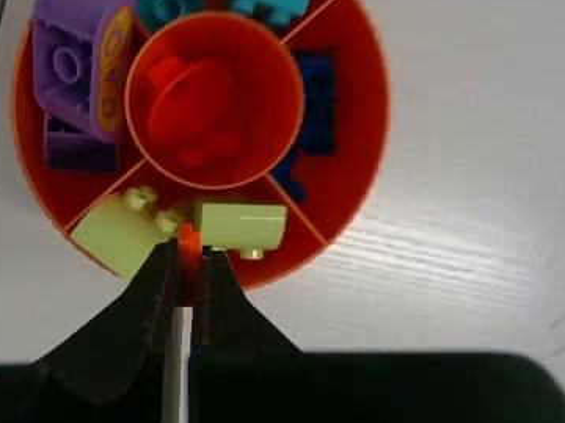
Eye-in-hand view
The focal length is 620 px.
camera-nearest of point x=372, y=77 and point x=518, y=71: Point x=372, y=77.
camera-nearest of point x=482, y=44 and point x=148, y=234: Point x=148, y=234.
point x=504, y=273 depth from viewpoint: 14.9 inches.
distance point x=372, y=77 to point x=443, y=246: 5.6 inches.
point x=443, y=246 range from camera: 14.4 inches.
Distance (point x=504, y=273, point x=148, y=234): 9.2 inches.
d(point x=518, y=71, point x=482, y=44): 1.1 inches.
